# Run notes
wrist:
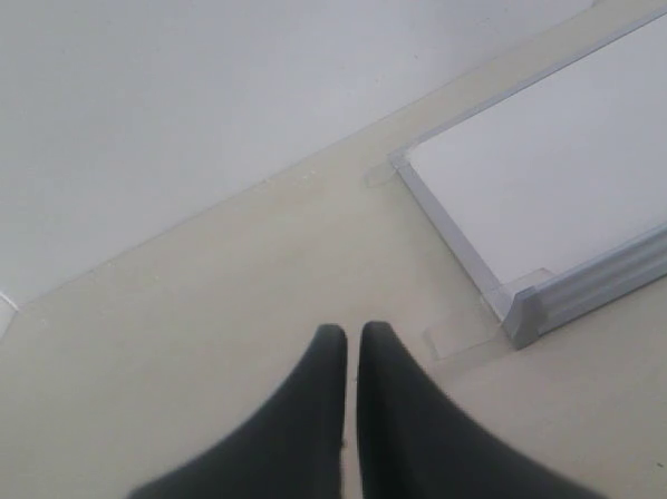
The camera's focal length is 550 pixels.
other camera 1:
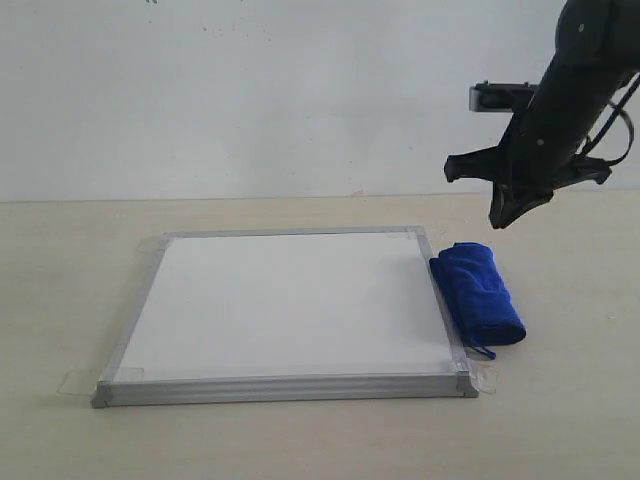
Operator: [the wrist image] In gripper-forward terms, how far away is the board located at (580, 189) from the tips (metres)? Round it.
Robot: 0.28 metres.
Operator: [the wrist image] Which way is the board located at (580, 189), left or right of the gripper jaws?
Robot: Right.
